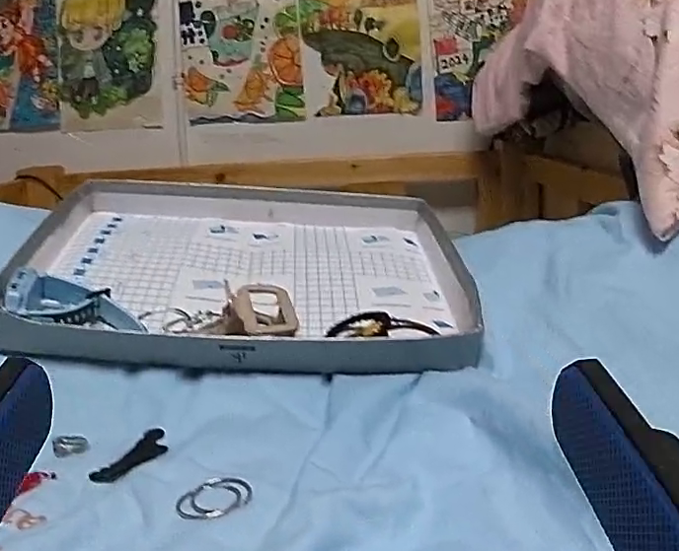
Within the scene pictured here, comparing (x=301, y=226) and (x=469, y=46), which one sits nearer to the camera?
(x=301, y=226)

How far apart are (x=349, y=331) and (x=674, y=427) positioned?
0.249m

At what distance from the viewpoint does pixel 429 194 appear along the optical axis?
129.2 cm

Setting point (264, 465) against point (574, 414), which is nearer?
point (574, 414)

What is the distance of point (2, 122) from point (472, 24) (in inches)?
44.68

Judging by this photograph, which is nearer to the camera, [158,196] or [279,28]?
[158,196]

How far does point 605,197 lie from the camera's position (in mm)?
836

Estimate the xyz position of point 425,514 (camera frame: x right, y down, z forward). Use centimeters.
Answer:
(3.8, 10.5, 25.1)

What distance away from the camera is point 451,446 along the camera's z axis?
11.44 inches

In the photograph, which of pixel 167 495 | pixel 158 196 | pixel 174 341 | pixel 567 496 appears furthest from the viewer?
pixel 158 196

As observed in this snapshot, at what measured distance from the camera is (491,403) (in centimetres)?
31.3

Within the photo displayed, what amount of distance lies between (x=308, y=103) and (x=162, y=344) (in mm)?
985

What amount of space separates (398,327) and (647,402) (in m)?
0.211

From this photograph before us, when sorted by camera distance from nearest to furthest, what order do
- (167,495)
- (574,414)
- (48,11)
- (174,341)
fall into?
(574,414) → (167,495) → (174,341) → (48,11)

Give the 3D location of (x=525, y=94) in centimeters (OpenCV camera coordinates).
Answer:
(30.6, -28.6, 92.4)

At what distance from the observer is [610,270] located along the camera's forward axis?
45.9cm

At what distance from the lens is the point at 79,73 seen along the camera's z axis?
1253mm

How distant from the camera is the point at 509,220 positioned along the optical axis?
1249 mm

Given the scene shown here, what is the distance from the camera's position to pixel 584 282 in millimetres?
455

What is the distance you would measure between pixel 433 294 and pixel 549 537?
0.991 feet

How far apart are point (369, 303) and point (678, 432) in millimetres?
280

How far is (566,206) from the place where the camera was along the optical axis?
101.4 cm

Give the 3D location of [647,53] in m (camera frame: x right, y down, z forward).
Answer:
(0.320, -0.215, 0.535)
